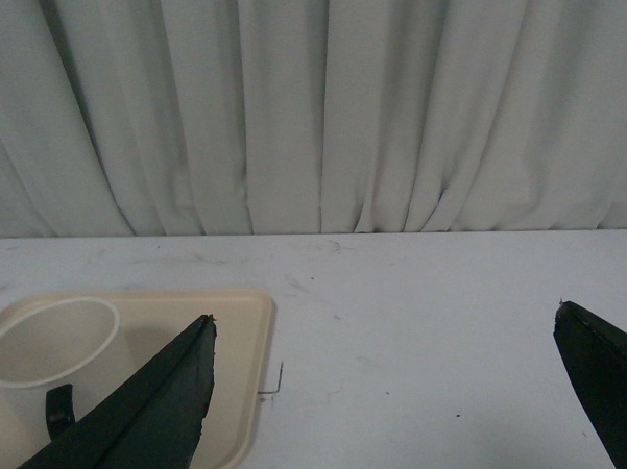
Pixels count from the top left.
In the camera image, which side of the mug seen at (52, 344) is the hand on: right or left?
Right.
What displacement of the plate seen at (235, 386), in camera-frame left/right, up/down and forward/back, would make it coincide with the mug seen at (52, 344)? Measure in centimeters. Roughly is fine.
16 centimeters left, 5 centimeters up, 3 centimeters back.
